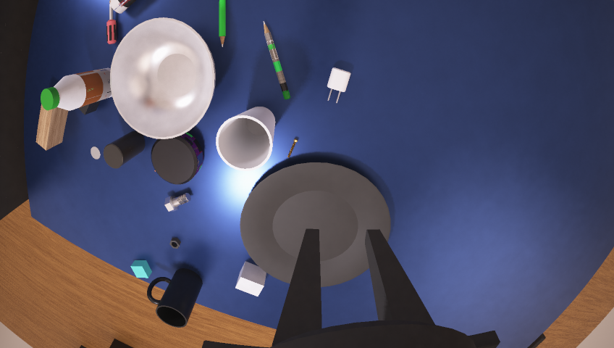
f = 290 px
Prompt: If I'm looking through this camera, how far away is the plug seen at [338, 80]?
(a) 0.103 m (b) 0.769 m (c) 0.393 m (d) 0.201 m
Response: c

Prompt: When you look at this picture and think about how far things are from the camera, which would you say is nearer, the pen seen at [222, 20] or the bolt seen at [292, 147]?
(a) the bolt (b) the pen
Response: b

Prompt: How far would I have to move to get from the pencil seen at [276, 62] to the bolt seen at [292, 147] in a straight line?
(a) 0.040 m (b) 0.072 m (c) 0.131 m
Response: c

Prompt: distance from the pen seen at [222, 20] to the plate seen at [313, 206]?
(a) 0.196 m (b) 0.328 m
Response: b

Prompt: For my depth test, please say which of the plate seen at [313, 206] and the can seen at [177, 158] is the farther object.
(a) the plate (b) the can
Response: a

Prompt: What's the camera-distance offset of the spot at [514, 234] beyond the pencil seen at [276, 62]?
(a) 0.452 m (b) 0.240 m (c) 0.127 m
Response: c

